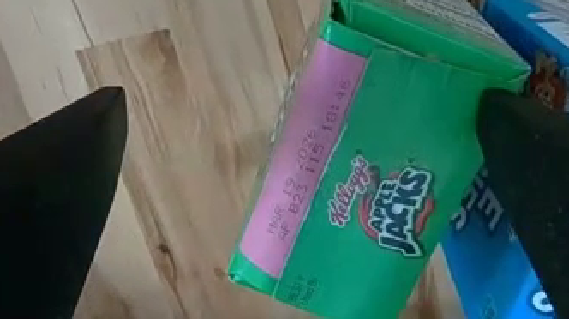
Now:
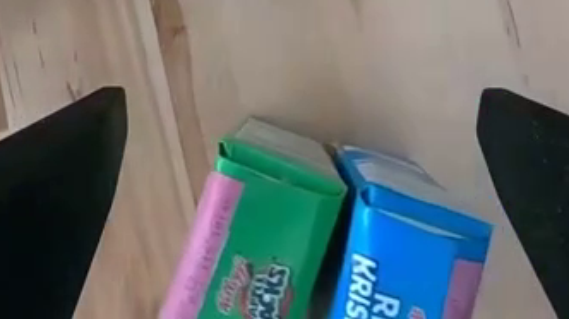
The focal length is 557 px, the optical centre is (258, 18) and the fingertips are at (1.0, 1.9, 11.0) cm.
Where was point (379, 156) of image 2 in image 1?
[539, 0]
